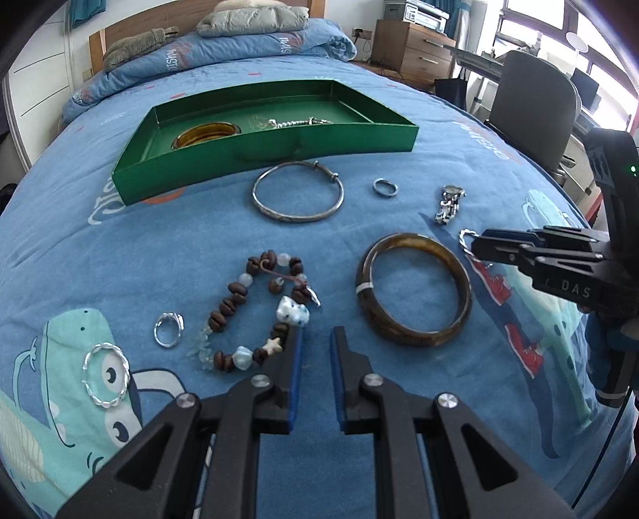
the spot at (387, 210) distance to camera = 17.6 centimeters
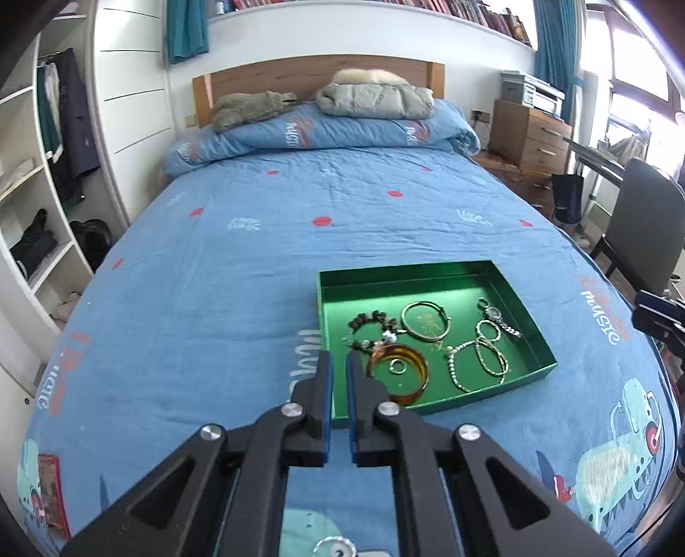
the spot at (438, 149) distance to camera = 110.9 centimeters
